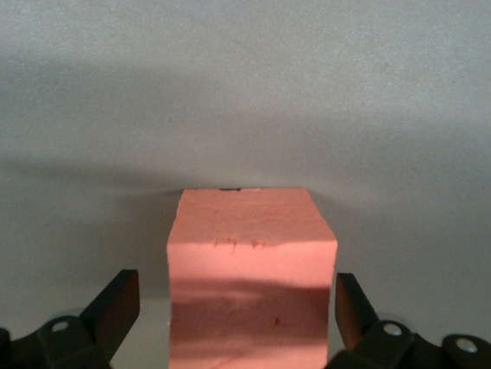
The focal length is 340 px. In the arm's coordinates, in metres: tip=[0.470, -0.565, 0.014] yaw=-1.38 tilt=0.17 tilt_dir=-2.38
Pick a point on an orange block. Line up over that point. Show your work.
Orange block: at (250, 279)
Spot straight below the gripper: (237, 291)
Error right in the picture: about 0.004 m
Error up in the picture: about 0.033 m
Picture right, in the arm's axes = (cos(yaw), sin(yaw)) = (cos(-1.38), sin(-1.38)) = (0.190, -0.982)
Picture up, in the arm's axes = (-sin(yaw), cos(yaw)) = (0.982, 0.190)
Move = error right * picture right + error up * picture up = 0.004 * (0.190, -0.982) + 0.033 * (0.982, 0.190) = (0.033, 0.002) m
Goal = tip + move = (0.470, -0.565) + (0.033, 0.002) = (0.503, -0.563) m
Distance to move = sqrt(0.033^2 + 0.002^2) = 0.033 m
Lined up before moving (within 0.02 m)? 0.033 >= 0.02, so no
